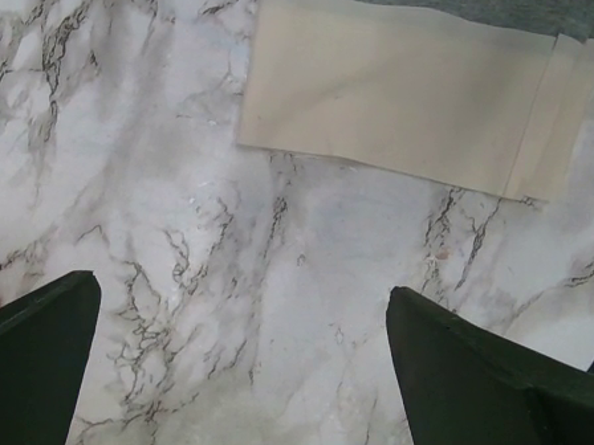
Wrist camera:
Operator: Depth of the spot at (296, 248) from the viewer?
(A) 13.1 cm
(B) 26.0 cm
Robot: (B) 26.0 cm
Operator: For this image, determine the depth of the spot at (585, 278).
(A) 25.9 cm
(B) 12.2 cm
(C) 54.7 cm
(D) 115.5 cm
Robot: (A) 25.9 cm
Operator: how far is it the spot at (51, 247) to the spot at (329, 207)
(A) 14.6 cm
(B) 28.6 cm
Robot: (A) 14.6 cm
